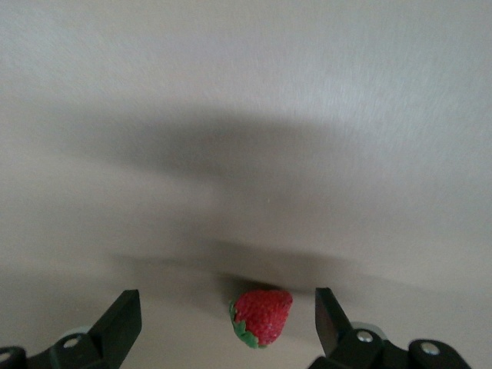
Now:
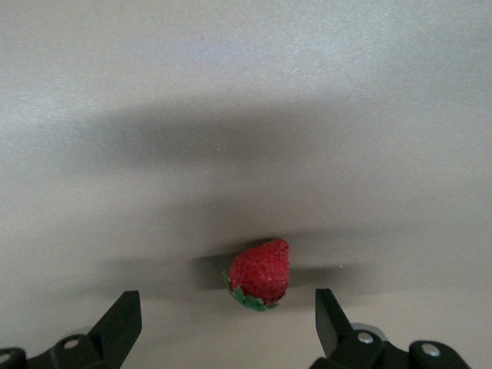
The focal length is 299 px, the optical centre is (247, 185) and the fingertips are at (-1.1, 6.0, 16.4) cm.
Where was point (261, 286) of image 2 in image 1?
[262, 329]
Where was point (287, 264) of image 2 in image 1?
[287, 315]
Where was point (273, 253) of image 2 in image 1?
[279, 302]
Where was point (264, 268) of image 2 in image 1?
[269, 313]
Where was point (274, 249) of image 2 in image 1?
[281, 299]
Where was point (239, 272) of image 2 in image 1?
[247, 308]
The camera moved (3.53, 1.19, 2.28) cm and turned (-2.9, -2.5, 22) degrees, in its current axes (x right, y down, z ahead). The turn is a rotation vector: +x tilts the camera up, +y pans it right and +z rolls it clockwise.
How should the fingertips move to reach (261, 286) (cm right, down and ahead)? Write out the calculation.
In image 1: (262, 329)
Lens distortion: small
With the camera's turn undone = (262, 329) rotated by (2.9, 2.5, -22) degrees = (324, 294)
Disparity in x = 324 - 261 = 63 px
Pixels from centre = 324 - 247 = 77 px
Depth = (focal length * move right - pixels from centre * move ahead) / disparity = (299 * 3.53 - 77 * 2.28) / 63 = (1055.47 - 175.56) / 63 = 879.91 / 63 = 14.0 cm
Right of the camera = (x - centre x) * depth / focal length = (261 - 247) * 14.0 / 299 = 0.7 cm
Down from the camera = (y - centre y) * depth / focal length = (286 - 185) * 14.0 / 299 = 4.7 cm
Offset = (right, down, depth) - fingertips = (0.7, 4.7, 14.0) - (-1.1, 6.0, 16.4) = (1.8, -1.3, -2.4) cm
If I closed now, would that point be between the fingertips? maybe
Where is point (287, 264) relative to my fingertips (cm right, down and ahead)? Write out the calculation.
In image 1: (287, 315)
Lens distortion: small
With the camera's turn undone = (287, 315) rotated by (2.9, 2.5, -22) degrees = (342, 272)
Disparity in x = 342 - 287 = 55 px
Pixels from centre = 342 - 247 = 95 px
Depth = (focal length * move right - pixels from centre * move ahead) / disparity = (299 * 3.53 - 95 * 2.28) / 55 = (1055.47 - 216.6) / 55 = 838.87 / 55 = 15.3 cm
Right of the camera = (x - centre x) * depth / focal length = (287 - 247) * 15.3 / 299 = 2.0 cm
Down from the camera = (y - centre y) * depth / focal length = (264 - 185) * 15.3 / 299 = 4.0 cm
Offset = (right, down, depth) - fingertips = (2.0, 4.0, 15.3) - (-1.1, 6.0, 16.4) = (3.1, -2.0, -1.1) cm
If I closed now, would that point be between the fingertips? no
